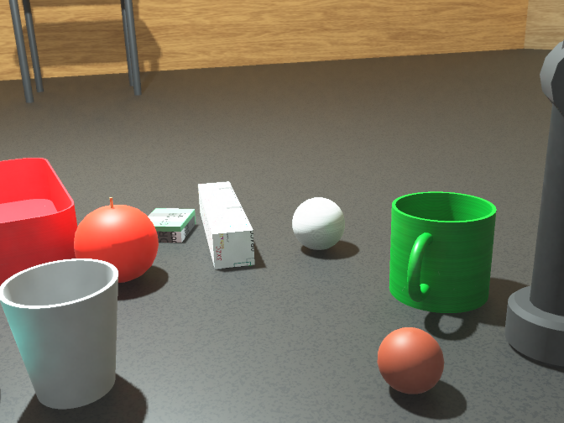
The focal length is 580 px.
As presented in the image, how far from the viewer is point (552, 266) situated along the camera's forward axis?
15.89 inches

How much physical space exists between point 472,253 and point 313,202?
186mm

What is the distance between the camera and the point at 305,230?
60.1cm

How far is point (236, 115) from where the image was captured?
5.116 ft

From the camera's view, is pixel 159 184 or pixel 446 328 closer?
pixel 446 328

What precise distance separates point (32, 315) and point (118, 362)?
0.339 ft

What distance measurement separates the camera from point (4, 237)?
21.58 inches

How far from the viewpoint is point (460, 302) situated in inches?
19.11

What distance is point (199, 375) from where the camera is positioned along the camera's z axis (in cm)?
40.9

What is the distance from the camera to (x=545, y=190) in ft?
1.31

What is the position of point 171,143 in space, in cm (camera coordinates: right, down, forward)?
(-23.5, -14.4, 121.4)

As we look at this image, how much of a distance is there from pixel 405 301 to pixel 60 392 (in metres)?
0.29

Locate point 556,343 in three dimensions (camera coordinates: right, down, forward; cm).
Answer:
(18.8, 9.1, 40.2)

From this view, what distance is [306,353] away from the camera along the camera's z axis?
0.43 meters

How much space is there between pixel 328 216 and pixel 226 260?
0.12 metres

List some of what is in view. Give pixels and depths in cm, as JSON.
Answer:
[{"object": "mug", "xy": [446, 253], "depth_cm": 47.1}, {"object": "box", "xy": [173, 223], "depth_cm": 66.1}, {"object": "ball", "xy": [318, 223], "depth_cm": 59.6}, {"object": "cup", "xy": [65, 331], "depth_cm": 35.1}]
